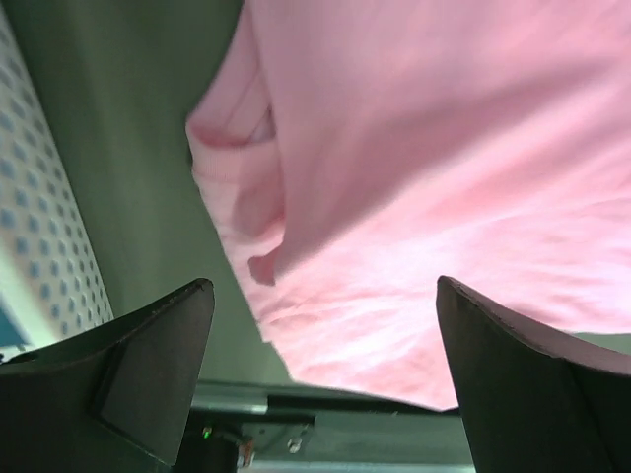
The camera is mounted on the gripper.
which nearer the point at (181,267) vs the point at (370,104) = The point at (370,104)
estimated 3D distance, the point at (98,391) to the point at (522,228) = 22.9 cm
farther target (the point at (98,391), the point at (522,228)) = The point at (522,228)
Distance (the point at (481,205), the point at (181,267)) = 17.9 cm
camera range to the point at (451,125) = 18.4 cm
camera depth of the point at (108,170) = 18.7 cm
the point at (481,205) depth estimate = 21.6 cm
